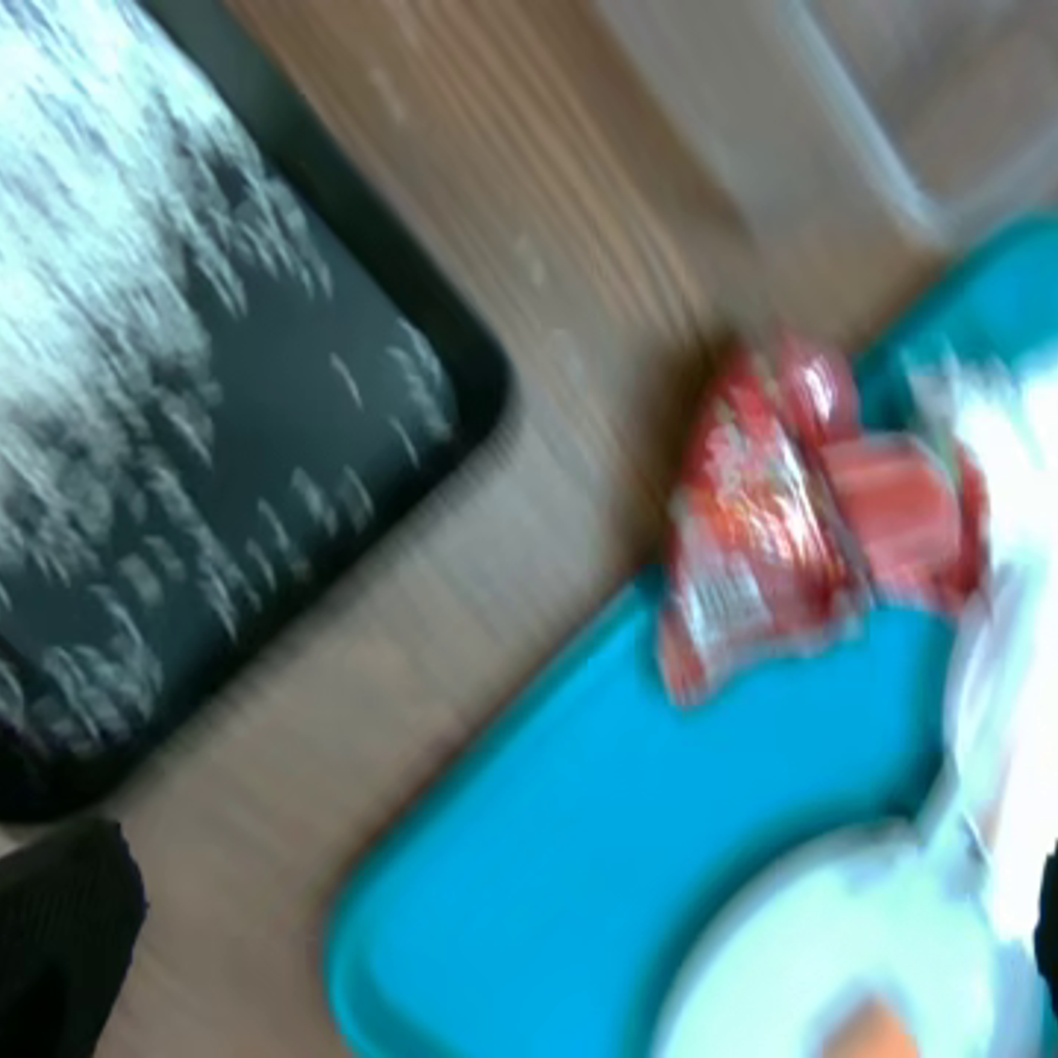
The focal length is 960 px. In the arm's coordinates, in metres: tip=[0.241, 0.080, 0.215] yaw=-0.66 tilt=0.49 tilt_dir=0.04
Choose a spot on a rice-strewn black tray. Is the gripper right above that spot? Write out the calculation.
Rice-strewn black tray: at (362, 371)
Spot straight below the gripper: (322, 538)
Gap right in the picture ≈ 0.014 m
Gap up in the picture ≈ 0.052 m
Picture right, in the arm's axes = (cos(yaw), sin(yaw)) = (cos(-0.66), sin(-0.66)) = (0.790, -0.613)
Picture up, in the arm's axes = (-sin(yaw), cos(yaw)) = (0.613, 0.790)
Move = gap right × picture right + gap up × picture up = 0.014 × (0.790, -0.613) + 0.052 × (0.613, 0.790) = (0.043, 0.032) m
New position = tip + move = (0.241, 0.080) + (0.043, 0.032) = (0.284, 0.112) m
Length of the move = √(0.043² + 0.032²) = 0.054 m
Lined up (within 0.02 m)? 0.054 ≥ 0.02, so no
